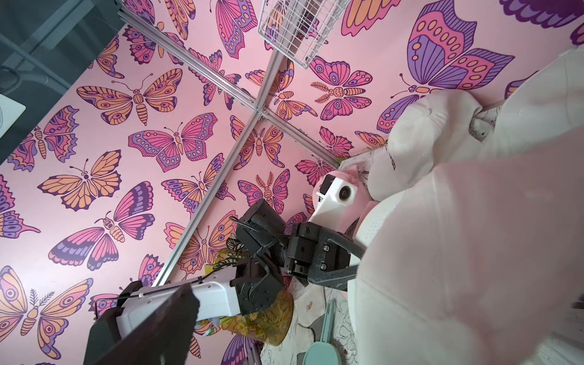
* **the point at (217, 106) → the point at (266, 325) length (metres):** 0.72
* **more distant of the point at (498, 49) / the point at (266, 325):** point at (266, 325)
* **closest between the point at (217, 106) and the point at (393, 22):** point at (393, 22)
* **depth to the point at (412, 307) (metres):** 0.08
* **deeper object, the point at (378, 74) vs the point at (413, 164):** point at (378, 74)
